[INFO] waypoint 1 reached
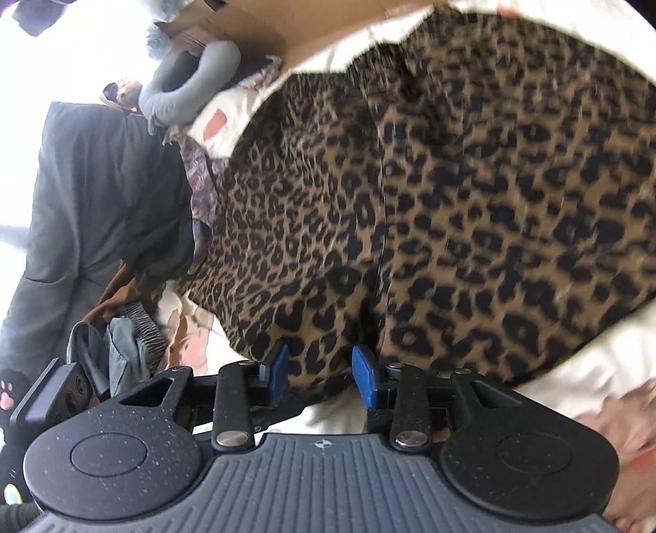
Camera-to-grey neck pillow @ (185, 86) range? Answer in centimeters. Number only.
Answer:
52.7
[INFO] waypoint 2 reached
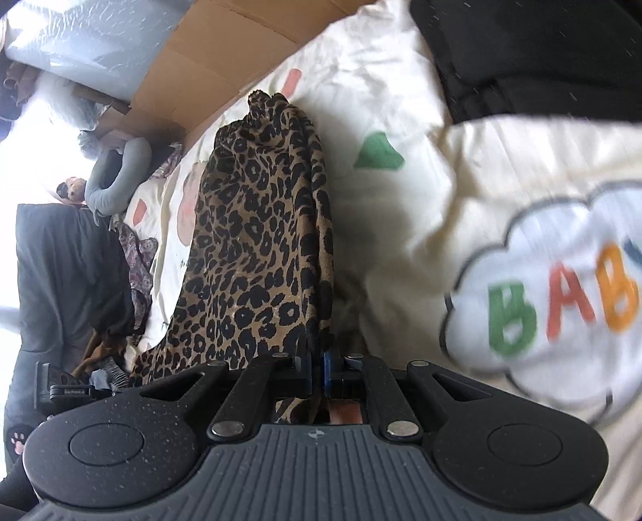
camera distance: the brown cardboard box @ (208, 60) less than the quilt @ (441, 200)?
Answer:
no
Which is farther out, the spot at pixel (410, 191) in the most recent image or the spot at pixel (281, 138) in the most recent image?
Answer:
spot at pixel (281, 138) in the most recent image
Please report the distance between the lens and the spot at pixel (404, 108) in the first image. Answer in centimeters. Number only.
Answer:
24.3
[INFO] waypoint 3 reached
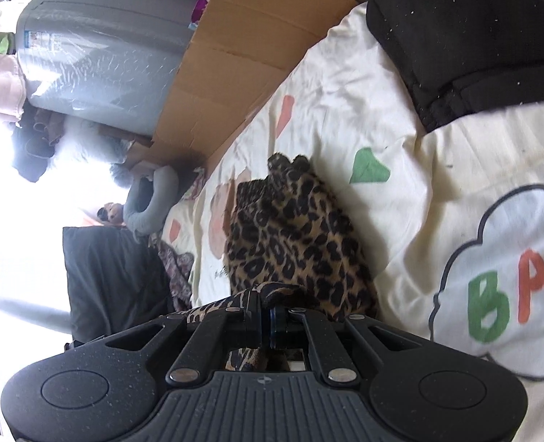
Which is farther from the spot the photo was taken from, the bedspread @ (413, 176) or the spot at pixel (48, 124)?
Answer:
spot at pixel (48, 124)
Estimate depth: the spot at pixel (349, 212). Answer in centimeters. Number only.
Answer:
26.5
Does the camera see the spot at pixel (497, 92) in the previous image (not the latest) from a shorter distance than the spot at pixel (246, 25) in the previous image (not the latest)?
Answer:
yes
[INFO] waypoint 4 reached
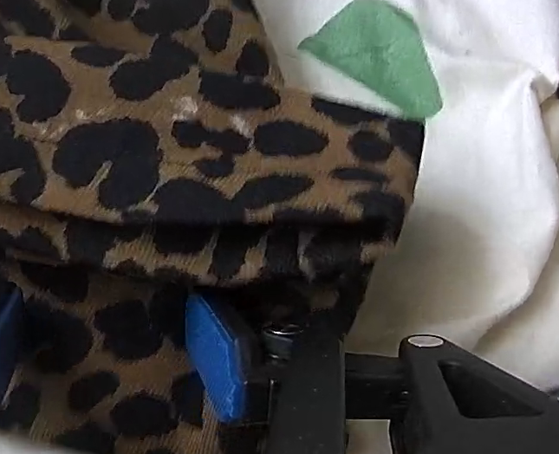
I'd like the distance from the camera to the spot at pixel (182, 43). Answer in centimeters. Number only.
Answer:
19.2
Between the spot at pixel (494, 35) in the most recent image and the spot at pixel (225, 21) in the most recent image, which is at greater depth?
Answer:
spot at pixel (494, 35) in the most recent image
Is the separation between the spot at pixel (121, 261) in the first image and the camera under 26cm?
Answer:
no
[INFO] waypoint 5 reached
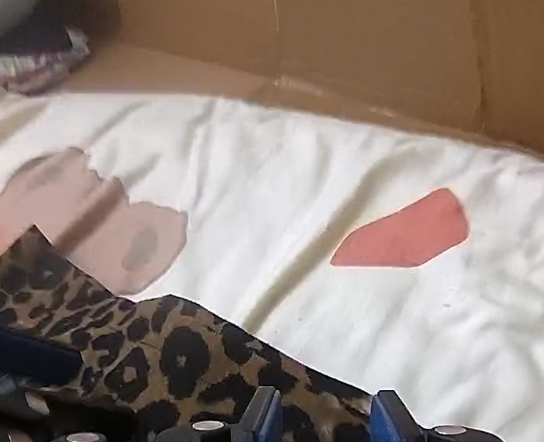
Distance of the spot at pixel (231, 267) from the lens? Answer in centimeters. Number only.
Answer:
31.6
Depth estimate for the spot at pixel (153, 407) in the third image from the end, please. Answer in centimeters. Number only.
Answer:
4.1
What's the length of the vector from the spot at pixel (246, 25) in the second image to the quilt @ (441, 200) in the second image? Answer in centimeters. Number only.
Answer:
47.1
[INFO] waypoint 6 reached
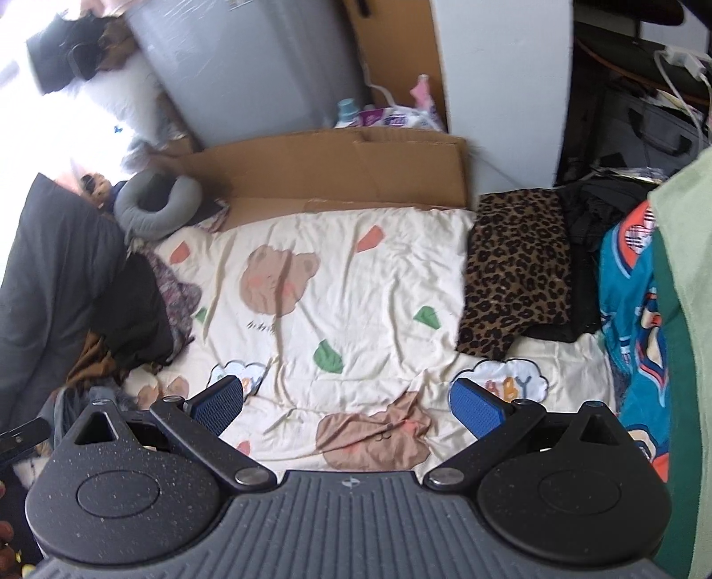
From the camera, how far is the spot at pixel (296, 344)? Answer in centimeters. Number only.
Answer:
68.0
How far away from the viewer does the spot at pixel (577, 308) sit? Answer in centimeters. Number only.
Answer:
53.1
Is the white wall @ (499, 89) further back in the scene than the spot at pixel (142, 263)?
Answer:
no
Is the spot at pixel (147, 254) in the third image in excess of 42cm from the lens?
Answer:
yes
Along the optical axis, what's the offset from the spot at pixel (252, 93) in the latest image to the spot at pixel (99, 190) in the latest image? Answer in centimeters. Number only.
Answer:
11.6
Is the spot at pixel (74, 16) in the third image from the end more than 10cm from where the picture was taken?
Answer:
yes
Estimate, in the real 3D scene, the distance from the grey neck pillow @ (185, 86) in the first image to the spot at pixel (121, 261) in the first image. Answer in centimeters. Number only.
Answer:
44.3
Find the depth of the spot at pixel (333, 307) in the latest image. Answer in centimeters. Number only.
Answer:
70.2
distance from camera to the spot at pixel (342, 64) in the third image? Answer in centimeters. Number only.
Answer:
31.4
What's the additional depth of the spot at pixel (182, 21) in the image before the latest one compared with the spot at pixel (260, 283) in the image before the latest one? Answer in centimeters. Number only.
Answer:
29.9
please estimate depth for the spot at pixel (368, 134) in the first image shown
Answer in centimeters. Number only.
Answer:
28.2
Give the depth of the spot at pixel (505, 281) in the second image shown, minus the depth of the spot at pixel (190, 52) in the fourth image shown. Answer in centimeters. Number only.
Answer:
-4.0
